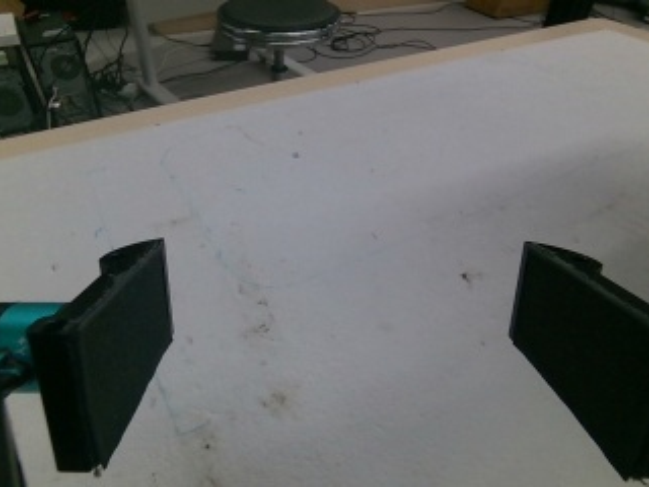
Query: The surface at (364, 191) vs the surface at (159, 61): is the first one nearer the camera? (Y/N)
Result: Y.
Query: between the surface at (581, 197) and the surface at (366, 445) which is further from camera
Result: The surface at (581, 197).
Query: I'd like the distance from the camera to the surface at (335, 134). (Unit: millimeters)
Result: 364 mm.
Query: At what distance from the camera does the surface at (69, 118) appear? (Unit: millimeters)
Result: 1458 mm.
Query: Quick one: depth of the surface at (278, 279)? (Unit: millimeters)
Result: 245 mm.
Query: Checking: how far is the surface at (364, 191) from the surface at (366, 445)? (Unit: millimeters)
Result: 174 mm.
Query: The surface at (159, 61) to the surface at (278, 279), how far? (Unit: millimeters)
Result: 2042 mm.
